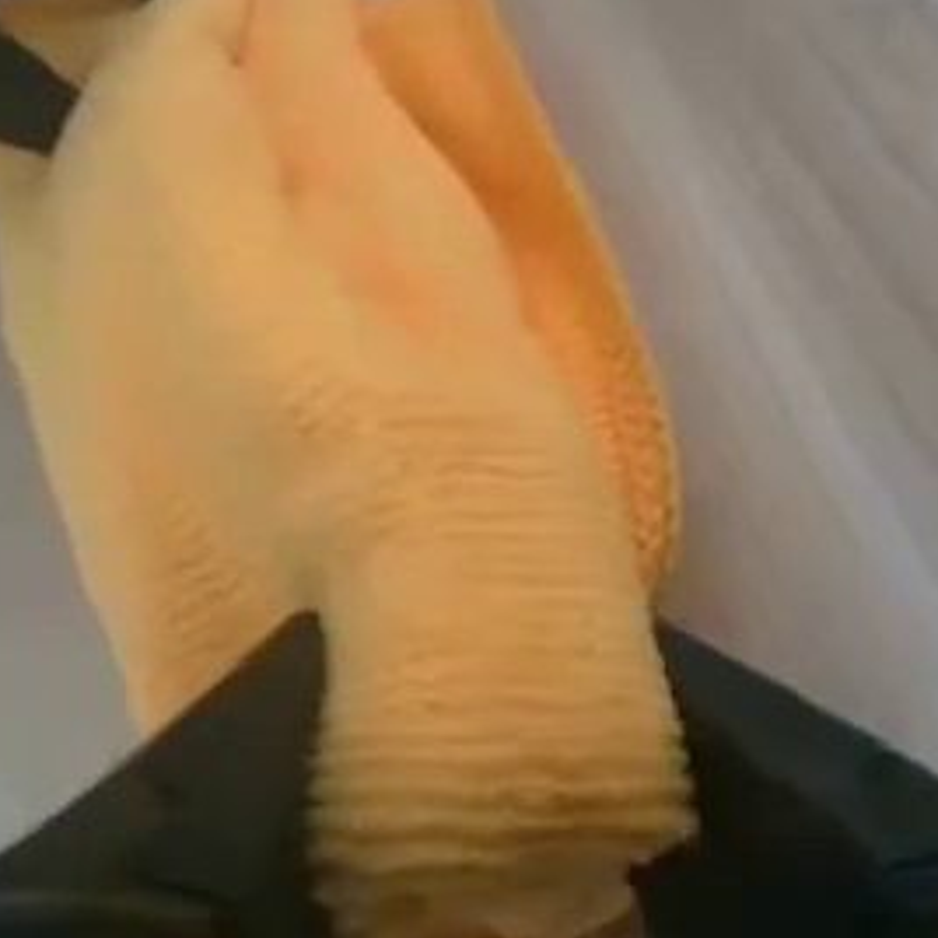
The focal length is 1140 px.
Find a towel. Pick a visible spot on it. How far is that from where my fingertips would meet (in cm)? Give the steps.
Where the fingertips would meet: pixel (464, 650), depth ≈ 10.9 cm
Towel: pixel (330, 351), depth ≈ 10.8 cm
Ahead = object depth - fingertip depth = 10.8 - 10.9 = -0.1 cm
Right of the fingertips ≈ -1.3 cm
Down from the fingertips ≈ -2.9 cm
Total distance = √(ahead² + right² + down²) = √((-0.1)² + (-1.3)² + (-2.9)²) = 3.2 cm
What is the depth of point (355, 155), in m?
0.132
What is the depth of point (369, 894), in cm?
8.1
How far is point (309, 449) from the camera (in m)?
0.104
